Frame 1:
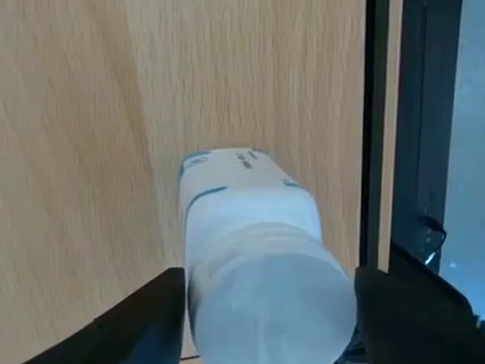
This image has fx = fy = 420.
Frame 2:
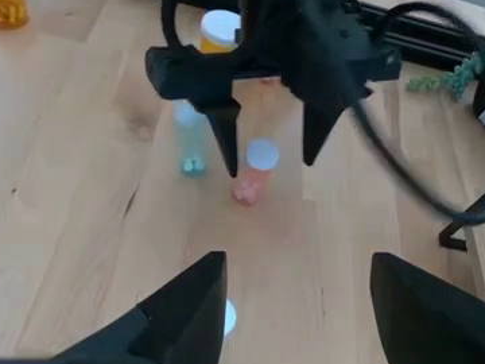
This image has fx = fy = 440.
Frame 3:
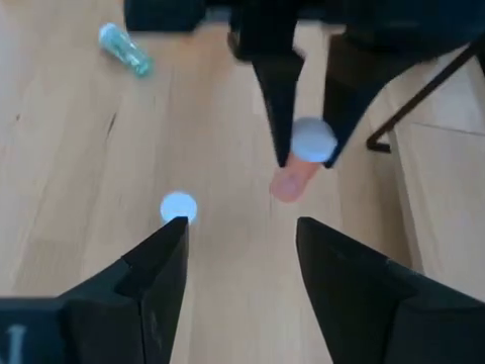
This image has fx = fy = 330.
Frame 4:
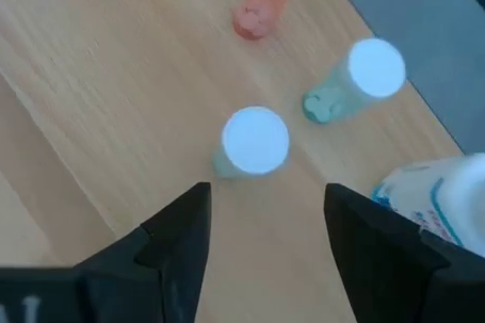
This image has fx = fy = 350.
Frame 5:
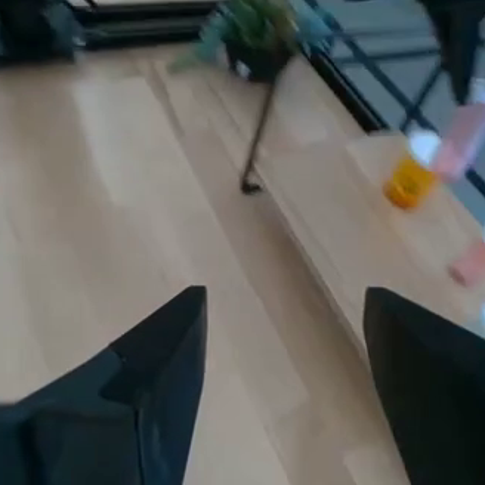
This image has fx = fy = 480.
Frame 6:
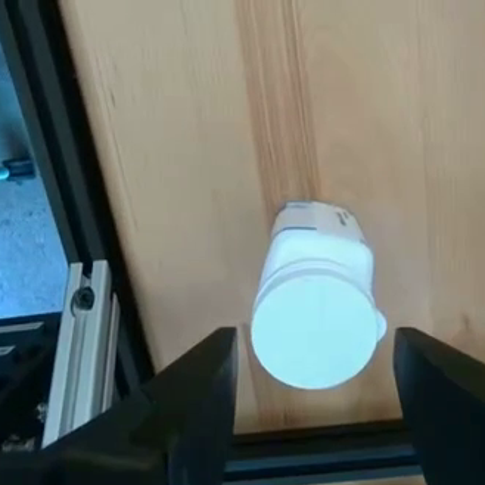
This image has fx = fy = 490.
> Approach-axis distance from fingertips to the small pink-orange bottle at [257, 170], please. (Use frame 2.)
22.3 cm.
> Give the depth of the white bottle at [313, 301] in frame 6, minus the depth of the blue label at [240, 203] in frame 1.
3.6 cm.
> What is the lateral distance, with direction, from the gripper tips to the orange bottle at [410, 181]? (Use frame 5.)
Right 15.2 cm.
